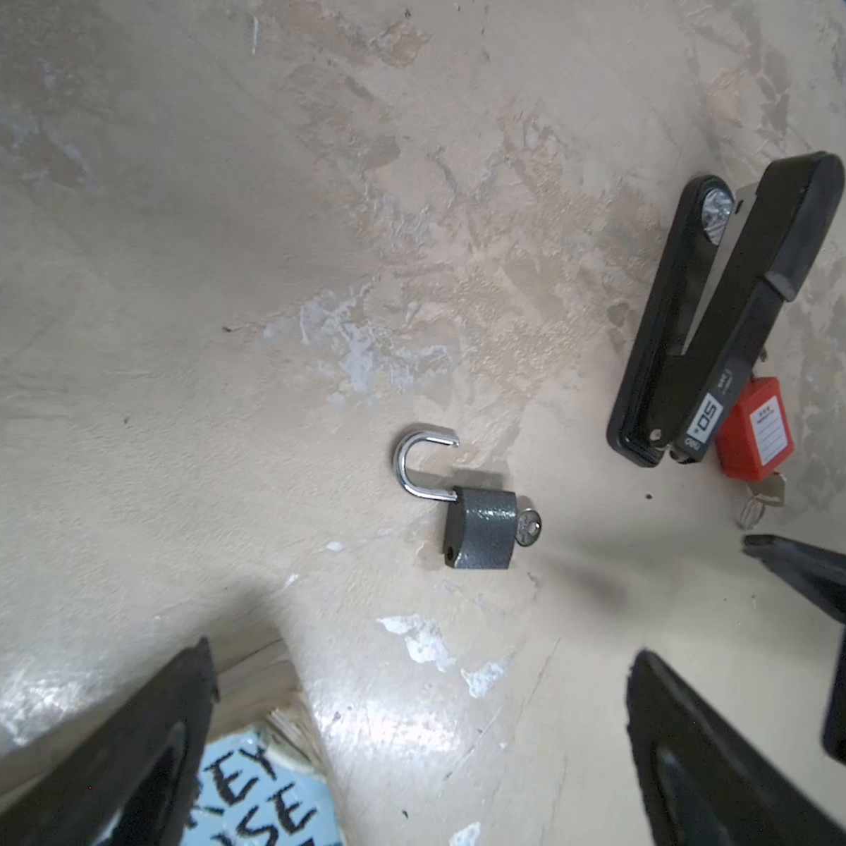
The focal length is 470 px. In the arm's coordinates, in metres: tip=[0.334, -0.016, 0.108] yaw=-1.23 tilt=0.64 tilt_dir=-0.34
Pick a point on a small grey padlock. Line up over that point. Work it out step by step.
Small grey padlock: pixel (486, 524)
Where the gripper would land: (307, 556)
Gap right in the image ≈ 0.072 m
Gap up in the image ≈ 0.007 m
Image right, in the arm's axes = (cos(yaw), sin(yaw)) = (cos(-1.23), sin(-1.23)) = (0.334, -0.942)
Image up, in the arm's axes = (-sin(yaw), cos(yaw)) = (0.942, 0.334)
Move = gap right * image right + gap up * image up = 0.072 * (0.334, -0.942) + 0.007 * (0.942, 0.334) = (0.031, -0.065) m
Goal = tip + move = (0.334, -0.016) + (0.031, -0.065) = (0.365, -0.081) m
Distance to move = sqrt(0.031^2 + (-0.065)^2) = 0.072 m
Lined up before moving (within 0.02 m)? 0.072 >= 0.02, so no
